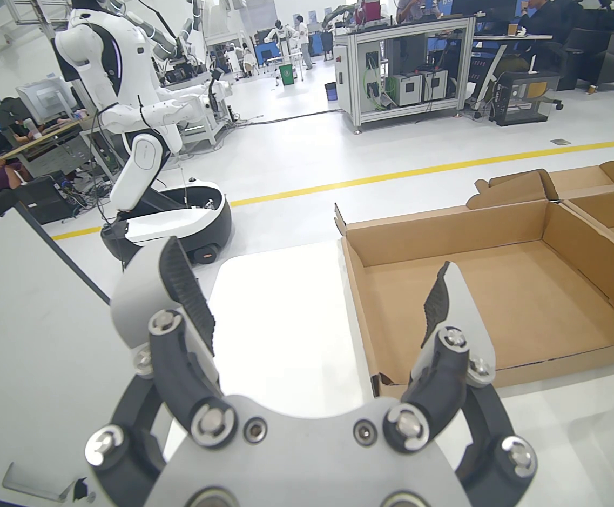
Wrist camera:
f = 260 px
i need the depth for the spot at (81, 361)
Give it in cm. 44.8
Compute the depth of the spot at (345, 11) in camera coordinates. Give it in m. 3.068
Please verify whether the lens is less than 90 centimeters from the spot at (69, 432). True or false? true
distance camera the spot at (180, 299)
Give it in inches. 3.5
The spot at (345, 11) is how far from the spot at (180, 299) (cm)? 430.6
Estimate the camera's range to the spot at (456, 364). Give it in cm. 7.3
